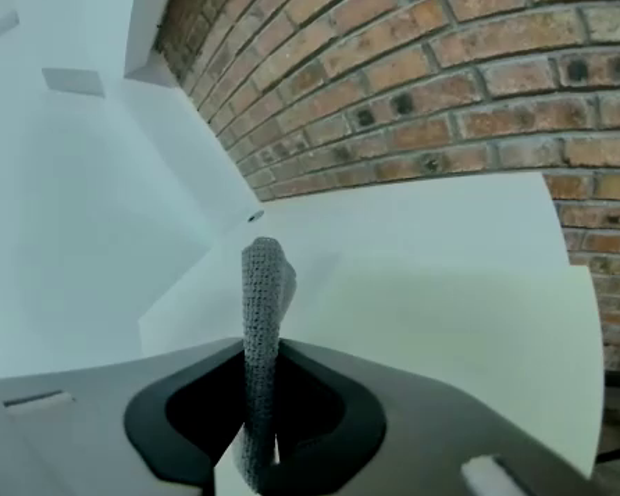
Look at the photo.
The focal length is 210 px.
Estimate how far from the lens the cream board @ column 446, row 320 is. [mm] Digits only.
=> 210
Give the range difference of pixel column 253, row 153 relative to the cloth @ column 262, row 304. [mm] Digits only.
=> 522
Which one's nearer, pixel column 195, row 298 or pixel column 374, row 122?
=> pixel column 374, row 122
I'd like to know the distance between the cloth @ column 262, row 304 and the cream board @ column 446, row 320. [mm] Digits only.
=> 218
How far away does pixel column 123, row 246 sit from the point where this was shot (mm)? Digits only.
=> 489
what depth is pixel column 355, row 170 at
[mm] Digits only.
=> 470
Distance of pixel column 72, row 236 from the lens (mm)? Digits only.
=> 383
